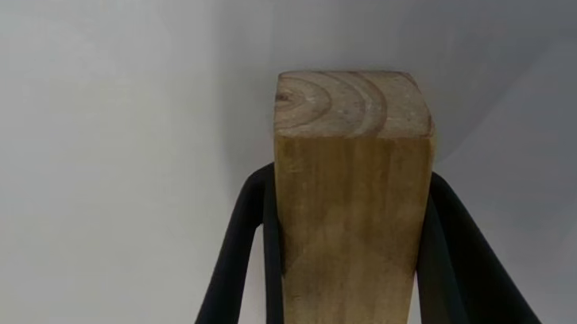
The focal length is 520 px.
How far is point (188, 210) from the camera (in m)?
0.141
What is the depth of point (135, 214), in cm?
14.4
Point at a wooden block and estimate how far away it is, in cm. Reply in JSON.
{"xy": [352, 212], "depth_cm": 10.1}
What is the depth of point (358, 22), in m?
0.108
